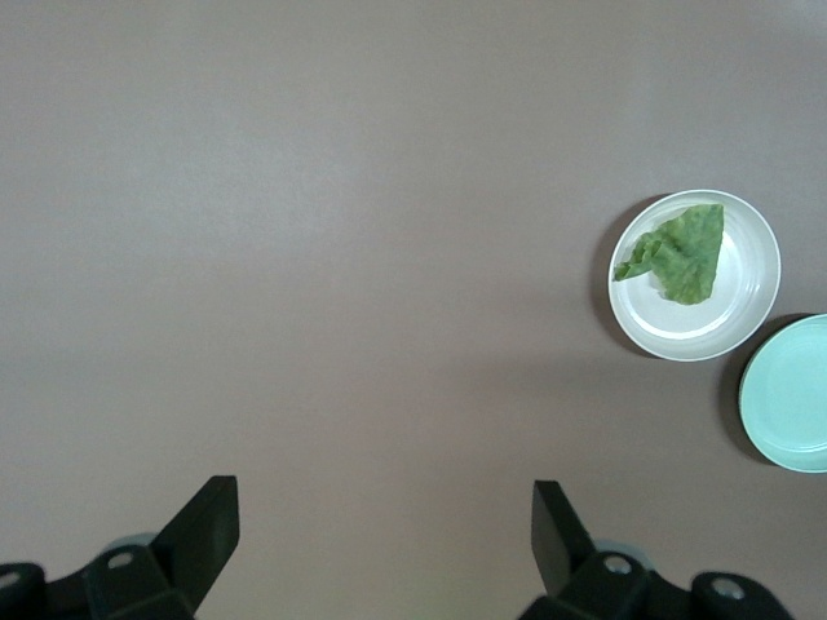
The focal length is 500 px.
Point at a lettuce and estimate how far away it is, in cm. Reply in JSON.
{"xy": [680, 252], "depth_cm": 57.0}
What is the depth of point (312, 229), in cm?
58.8
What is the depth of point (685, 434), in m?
0.627
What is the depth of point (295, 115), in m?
0.568
